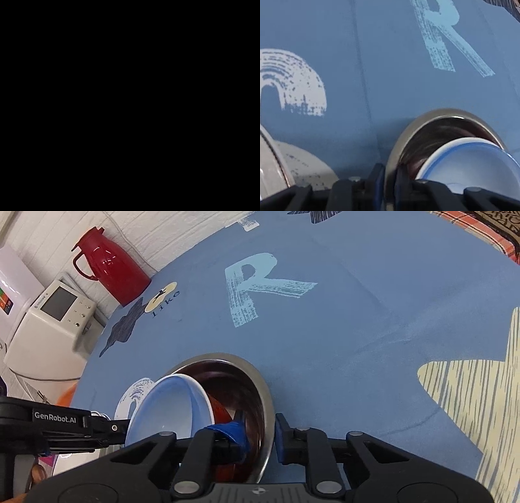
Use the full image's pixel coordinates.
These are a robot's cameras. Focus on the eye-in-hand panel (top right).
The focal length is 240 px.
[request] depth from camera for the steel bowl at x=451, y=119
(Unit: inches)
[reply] 7.4 inches
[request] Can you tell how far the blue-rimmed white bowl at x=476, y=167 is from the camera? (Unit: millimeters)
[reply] 170 millimeters
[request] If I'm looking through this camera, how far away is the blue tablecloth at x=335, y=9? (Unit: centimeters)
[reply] 26.7 centimeters
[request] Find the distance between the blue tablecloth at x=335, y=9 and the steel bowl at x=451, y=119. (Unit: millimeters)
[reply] 188 millimeters
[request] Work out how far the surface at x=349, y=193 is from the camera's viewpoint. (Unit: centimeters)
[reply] 9.1 centimeters
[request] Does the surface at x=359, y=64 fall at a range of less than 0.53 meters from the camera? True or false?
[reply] true
